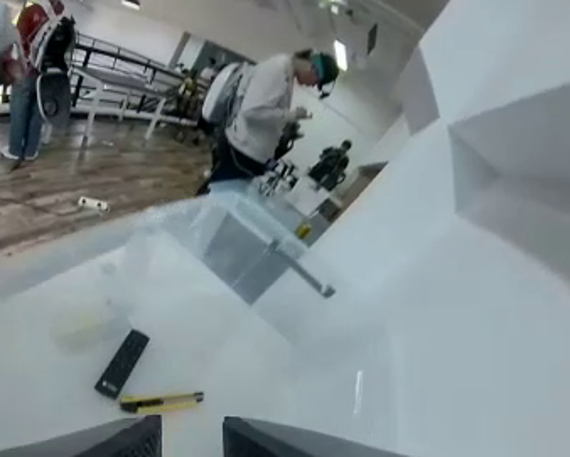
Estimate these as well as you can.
**How far does the camera sit from pixel (189, 122)?**
About 503.4 cm.

**Quick one: depth of pixel (58, 393)?**
Close to 22.9 cm.

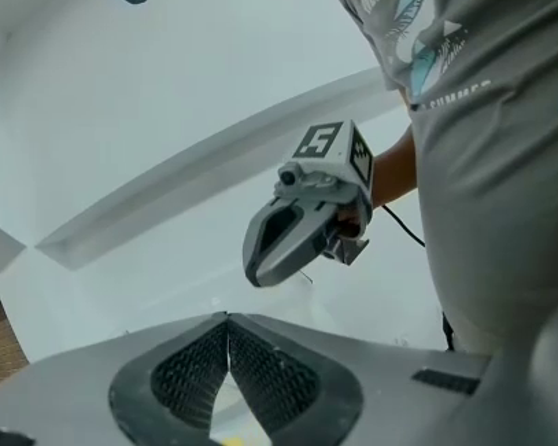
**How far does the camera sit from pixel (150, 170)?**
About 52.1 cm.

**Quick one: depth of pixel (285, 310)?**
Close to 76.5 cm.

